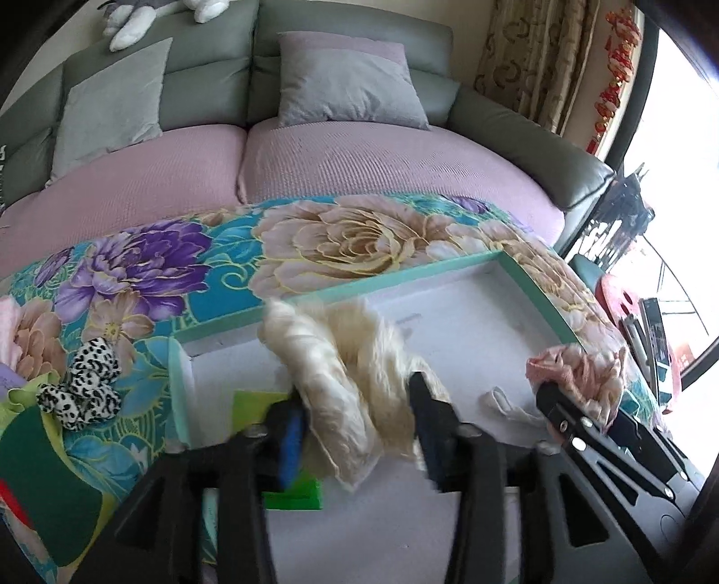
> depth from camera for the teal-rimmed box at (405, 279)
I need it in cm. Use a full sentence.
The estimated depth of the teal-rimmed box at (405, 279) from the camera is 20.8 cm.
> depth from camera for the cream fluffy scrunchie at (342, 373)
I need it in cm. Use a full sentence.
The estimated depth of the cream fluffy scrunchie at (342, 373) from the camera is 11.3 cm.
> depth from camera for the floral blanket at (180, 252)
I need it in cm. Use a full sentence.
The estimated depth of the floral blanket at (180, 252) from the camera is 22.5 cm.
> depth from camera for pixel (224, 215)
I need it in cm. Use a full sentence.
The estimated depth of pixel (224, 215) from the camera is 27.1 cm.
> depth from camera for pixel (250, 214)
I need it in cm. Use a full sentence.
The estimated depth of pixel (250, 214) from the camera is 27.6 cm.
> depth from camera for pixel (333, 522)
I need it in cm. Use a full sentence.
The estimated depth of pixel (333, 522) from the camera is 11.8 cm.
